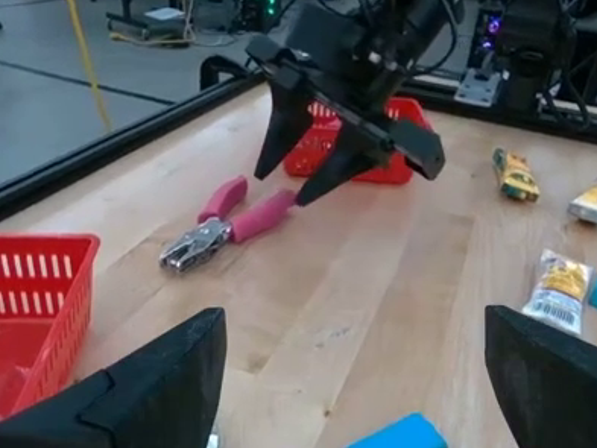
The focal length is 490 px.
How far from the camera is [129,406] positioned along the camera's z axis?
6.4 cm

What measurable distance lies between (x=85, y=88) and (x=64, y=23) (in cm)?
178.2

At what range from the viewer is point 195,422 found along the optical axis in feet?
0.28

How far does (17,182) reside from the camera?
413mm

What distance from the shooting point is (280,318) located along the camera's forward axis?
0.32 meters

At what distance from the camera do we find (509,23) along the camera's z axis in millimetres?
608

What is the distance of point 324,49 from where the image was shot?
324 millimetres

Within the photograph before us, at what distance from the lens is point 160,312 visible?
1.031ft

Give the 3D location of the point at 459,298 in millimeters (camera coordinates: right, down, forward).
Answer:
(114, 53, 344)

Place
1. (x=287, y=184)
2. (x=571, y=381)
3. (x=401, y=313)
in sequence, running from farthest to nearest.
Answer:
(x=287, y=184) → (x=401, y=313) → (x=571, y=381)

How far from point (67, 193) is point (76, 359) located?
20.0cm

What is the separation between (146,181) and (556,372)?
16.85 inches

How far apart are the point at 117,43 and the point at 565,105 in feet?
12.85

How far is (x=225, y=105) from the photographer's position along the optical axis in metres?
0.64

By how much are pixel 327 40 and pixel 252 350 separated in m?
0.20

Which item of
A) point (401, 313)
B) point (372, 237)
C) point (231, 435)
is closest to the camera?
point (231, 435)

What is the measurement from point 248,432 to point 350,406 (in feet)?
0.18

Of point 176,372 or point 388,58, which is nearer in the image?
point 176,372

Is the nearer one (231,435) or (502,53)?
(231,435)

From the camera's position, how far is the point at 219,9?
3.92 metres

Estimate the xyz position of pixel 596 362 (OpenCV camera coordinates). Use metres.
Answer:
(0.047, 0.022, 0.075)

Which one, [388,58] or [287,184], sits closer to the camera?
[388,58]

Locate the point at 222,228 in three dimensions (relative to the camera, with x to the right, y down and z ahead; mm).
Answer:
(-58, 4, 381)
